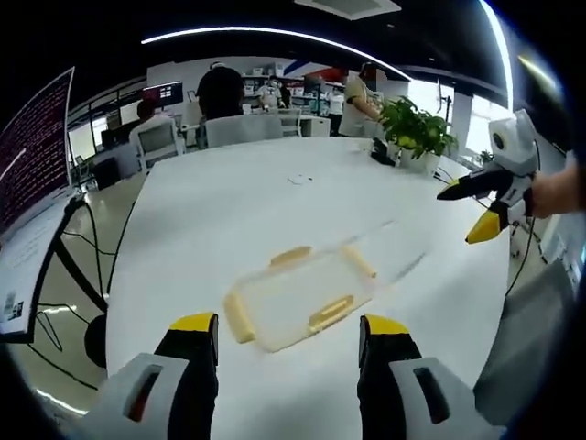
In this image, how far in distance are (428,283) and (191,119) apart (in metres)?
3.58

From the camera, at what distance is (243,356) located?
16.8cm

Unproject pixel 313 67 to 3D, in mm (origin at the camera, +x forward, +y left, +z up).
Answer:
(4409, -723, 4888)

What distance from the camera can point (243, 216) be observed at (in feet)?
1.23

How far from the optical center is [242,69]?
4010 mm

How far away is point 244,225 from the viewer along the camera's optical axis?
352 millimetres

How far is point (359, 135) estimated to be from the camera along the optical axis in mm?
1576

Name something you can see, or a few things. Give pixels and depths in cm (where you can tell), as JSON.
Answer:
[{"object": "clear lid", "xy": [389, 251]}, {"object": "clear plastic food container", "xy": [297, 299]}, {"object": "white bench", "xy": [230, 219], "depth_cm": 36.8}]

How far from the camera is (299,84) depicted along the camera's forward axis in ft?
13.73

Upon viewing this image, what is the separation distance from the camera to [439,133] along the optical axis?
1.800 ft

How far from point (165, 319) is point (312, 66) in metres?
6.61

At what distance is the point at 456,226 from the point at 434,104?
602.3 centimetres

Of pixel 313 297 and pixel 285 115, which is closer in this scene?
pixel 313 297

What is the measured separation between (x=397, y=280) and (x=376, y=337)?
0.22 m

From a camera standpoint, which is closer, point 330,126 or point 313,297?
point 313,297

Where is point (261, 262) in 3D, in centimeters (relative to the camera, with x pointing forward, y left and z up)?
(28.1, 4.2, -5.2)

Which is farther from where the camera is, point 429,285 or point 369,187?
point 369,187

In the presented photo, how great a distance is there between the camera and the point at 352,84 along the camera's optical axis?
4.563 feet
